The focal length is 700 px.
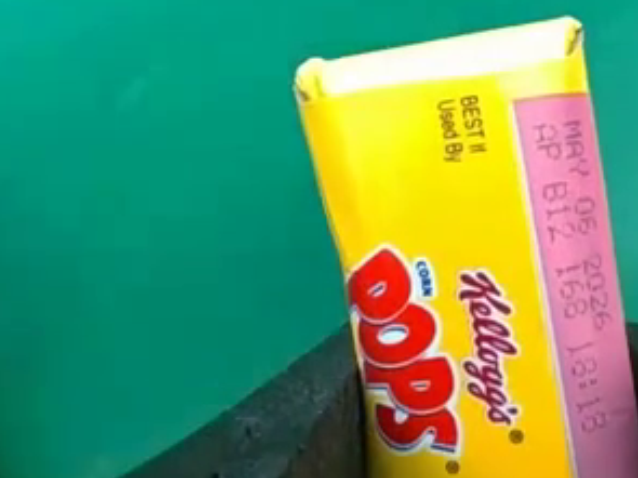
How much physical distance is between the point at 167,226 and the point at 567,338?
0.668ft

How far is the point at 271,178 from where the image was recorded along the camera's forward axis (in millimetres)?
260

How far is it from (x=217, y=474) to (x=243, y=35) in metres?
0.22

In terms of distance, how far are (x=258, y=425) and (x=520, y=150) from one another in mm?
42

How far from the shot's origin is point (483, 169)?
8.1 centimetres

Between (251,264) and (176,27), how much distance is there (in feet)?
0.30

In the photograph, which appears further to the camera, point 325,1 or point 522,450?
point 325,1

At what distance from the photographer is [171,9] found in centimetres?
26.7

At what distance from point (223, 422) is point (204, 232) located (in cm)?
19.3

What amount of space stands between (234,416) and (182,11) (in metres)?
0.22

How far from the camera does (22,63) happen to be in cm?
27.7

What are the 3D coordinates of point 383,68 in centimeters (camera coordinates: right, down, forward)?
(0.8, -2.1, 8.5)

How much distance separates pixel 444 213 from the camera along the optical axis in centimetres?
8.3

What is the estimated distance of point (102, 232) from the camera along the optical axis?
27.0 centimetres

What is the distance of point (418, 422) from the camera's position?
0.09 metres

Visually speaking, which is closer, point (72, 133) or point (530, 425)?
point (530, 425)

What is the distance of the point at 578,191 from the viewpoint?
81mm

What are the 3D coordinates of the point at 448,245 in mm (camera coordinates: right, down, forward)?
(16, 1, 83)

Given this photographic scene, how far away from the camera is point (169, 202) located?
0.873 ft

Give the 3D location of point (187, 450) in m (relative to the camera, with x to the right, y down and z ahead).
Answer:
(-0.012, 0.020, 0.069)

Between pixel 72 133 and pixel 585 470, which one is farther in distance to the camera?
pixel 72 133
